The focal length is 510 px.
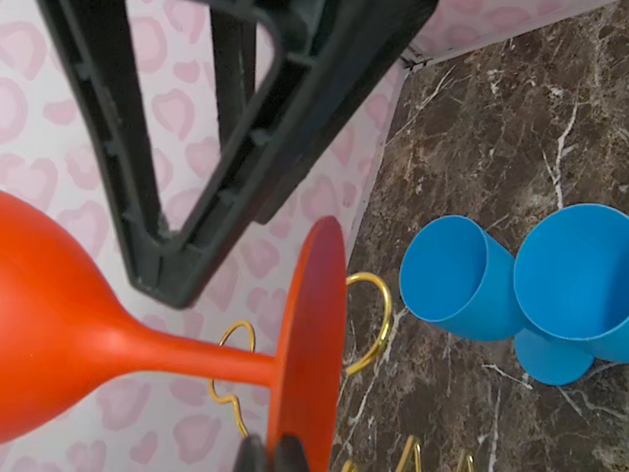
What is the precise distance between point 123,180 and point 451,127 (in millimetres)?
679

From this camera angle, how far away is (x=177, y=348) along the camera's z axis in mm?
123

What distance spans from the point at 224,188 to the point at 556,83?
62.6 centimetres

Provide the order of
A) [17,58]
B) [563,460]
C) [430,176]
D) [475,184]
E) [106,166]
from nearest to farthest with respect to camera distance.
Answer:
[106,166] → [563,460] → [17,58] → [475,184] → [430,176]

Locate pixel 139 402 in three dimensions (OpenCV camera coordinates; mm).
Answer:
(-219, 188, 643)

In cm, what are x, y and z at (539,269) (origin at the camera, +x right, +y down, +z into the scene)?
(15.5, 1.9, 38.0)

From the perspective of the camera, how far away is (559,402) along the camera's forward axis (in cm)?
49.0

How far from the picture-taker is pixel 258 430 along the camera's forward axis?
29.11 inches

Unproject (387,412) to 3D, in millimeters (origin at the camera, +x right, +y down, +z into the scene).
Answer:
(79, 186, 629)

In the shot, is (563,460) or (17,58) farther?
(17,58)

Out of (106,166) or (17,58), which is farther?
(17,58)

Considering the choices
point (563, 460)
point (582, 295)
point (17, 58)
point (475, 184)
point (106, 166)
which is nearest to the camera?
point (106, 166)

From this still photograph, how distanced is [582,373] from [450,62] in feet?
1.533

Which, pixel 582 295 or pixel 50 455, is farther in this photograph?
pixel 50 455

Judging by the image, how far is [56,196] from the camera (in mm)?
583

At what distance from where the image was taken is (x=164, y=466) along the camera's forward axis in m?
0.662

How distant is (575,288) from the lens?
0.395m

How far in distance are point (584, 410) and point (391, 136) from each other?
1.510 feet

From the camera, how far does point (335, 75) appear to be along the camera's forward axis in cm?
7.7

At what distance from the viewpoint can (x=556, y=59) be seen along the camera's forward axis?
630 mm

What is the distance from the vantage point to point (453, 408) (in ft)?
1.863

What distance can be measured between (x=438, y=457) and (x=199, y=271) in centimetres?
51.6
